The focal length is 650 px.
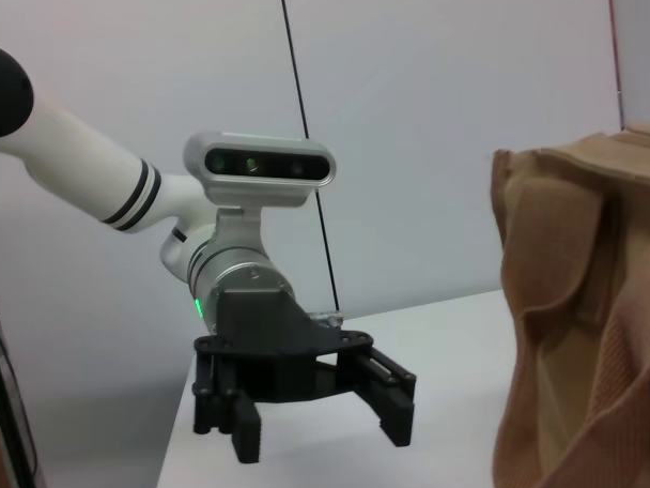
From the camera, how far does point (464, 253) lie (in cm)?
85.6

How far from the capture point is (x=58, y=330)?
83.0 centimetres

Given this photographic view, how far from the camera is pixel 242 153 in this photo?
0.40m

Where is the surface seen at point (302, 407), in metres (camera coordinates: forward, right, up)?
(0.638, -0.023, -0.161)

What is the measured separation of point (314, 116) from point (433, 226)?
0.690ft

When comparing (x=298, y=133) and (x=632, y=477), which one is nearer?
(x=632, y=477)

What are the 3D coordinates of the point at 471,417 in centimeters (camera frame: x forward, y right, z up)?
(55.8, 12.7, -15.0)

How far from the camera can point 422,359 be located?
2.262ft

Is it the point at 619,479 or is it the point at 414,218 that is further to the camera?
the point at 414,218

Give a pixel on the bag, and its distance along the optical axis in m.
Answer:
(594,320), 0.287 m

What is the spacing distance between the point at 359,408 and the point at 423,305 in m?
0.27

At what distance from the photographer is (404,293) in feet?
2.83

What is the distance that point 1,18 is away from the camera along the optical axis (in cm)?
77.3

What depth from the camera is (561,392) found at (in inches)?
11.80

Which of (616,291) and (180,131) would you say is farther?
(180,131)

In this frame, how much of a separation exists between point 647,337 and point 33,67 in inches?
30.42

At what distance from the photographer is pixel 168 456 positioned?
0.60m

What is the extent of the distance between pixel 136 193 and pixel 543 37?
560 millimetres
